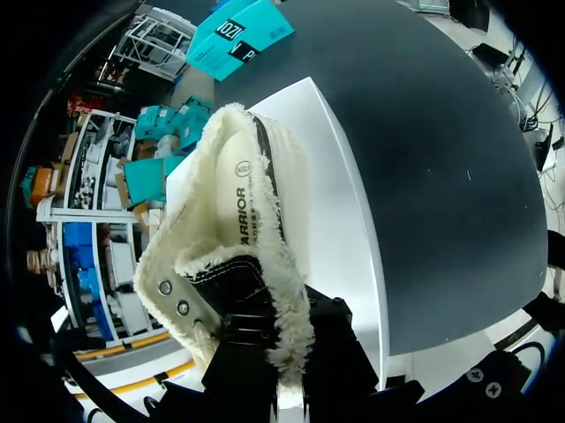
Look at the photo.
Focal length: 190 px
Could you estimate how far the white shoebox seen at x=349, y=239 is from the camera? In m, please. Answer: Depth: 0.134m.
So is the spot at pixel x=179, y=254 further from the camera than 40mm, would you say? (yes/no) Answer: yes
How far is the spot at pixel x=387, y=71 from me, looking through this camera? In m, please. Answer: Maybe 0.228m.
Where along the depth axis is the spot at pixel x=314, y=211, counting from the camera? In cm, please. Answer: Estimated at 14.7cm.
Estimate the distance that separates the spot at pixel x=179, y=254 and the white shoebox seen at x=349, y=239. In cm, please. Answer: Around 11.5cm.
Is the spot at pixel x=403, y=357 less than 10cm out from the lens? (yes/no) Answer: no
